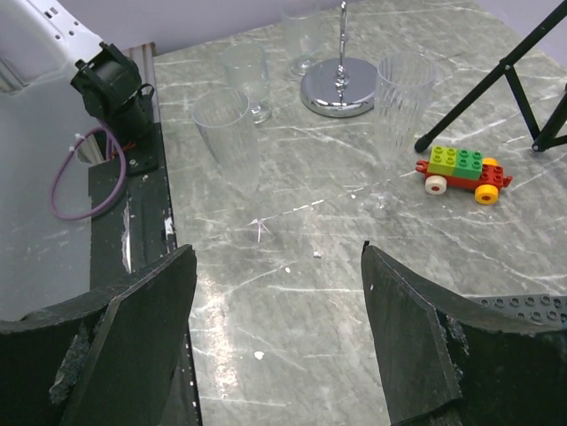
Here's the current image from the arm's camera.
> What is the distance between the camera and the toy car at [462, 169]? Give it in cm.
44.5 cm.
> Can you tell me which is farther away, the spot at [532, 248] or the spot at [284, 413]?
The spot at [532, 248].
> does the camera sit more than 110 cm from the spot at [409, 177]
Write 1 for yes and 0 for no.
0
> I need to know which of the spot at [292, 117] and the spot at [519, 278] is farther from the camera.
The spot at [292, 117].
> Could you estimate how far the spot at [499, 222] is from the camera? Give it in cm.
44.8 cm.
